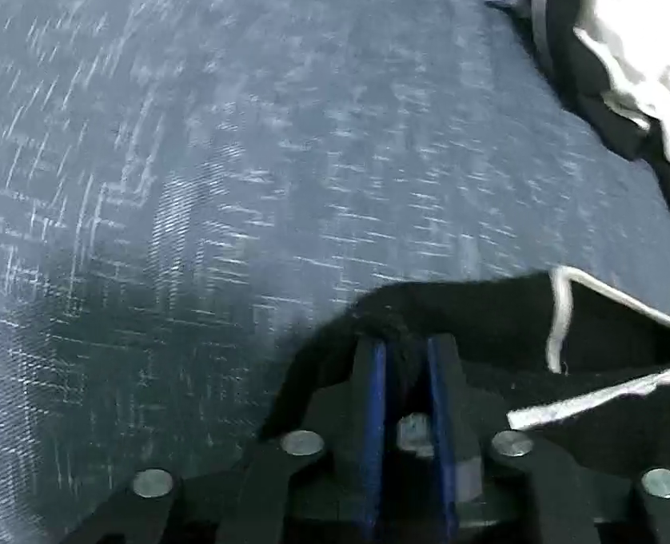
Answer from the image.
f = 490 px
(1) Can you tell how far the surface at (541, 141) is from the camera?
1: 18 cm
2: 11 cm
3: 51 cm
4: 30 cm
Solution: 4
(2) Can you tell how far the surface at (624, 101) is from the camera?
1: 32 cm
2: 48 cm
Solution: 1
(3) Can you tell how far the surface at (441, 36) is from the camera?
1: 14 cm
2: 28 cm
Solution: 2
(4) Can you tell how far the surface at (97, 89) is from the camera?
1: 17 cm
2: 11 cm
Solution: 1
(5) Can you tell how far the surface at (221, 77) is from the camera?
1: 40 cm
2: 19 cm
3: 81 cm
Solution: 2
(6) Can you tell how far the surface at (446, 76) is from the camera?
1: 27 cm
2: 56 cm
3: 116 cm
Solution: 1
